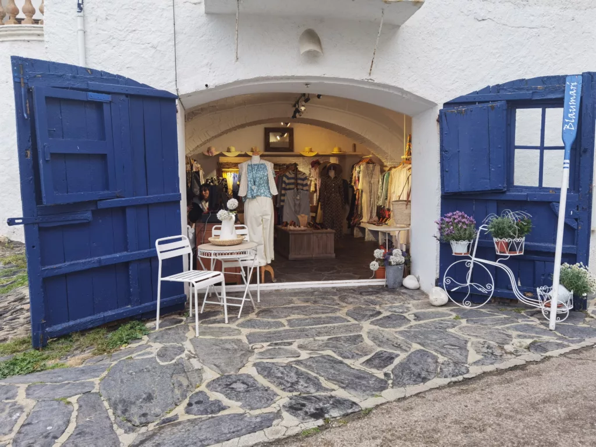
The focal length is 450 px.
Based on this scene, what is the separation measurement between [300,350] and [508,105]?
3814 millimetres

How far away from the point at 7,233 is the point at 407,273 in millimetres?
7831

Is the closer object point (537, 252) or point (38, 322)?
point (38, 322)

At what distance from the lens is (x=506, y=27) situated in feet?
18.7

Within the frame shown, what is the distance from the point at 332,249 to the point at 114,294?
17.9 ft

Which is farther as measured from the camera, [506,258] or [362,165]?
[362,165]

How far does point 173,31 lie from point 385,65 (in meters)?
2.56

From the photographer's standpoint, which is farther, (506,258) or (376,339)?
(506,258)

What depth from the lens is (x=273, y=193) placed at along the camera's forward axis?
24.1ft

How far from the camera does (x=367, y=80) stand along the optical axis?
18.2ft

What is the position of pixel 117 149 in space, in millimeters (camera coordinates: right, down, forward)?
(-1865, -760, 4633)

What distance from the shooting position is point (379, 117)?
10227 millimetres

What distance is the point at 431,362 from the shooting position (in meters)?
3.94

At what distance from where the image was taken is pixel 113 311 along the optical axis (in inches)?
187

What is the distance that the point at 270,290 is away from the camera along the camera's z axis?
21.0 feet

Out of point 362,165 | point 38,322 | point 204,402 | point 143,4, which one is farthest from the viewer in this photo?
point 362,165

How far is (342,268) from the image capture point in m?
8.29

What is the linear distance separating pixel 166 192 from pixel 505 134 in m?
4.05

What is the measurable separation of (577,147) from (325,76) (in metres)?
3.06

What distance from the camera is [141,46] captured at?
503 centimetres

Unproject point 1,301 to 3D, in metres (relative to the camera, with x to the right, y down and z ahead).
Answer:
(-3.95, 1.04, 5.98)

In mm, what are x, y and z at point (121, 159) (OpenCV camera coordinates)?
(-1838, -669, 4672)

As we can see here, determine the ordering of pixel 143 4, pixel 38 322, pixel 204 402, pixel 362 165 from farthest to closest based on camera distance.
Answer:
pixel 362 165, pixel 143 4, pixel 38 322, pixel 204 402
